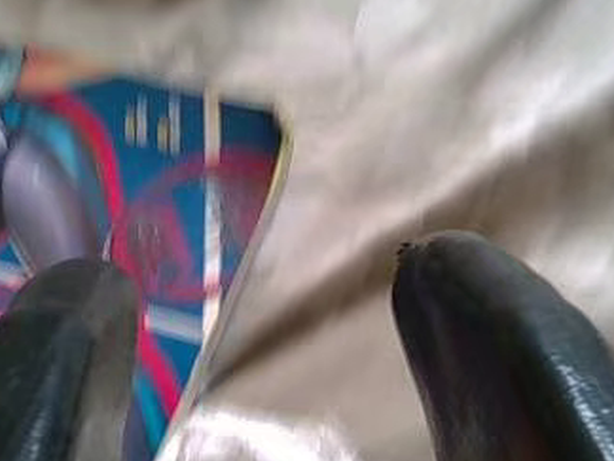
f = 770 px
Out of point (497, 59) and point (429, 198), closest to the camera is point (429, 198).
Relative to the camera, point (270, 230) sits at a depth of 23.4 centimeters.
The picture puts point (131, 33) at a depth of 27.9 centimeters.
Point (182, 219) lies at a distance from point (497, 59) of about 13.5 centimeters.
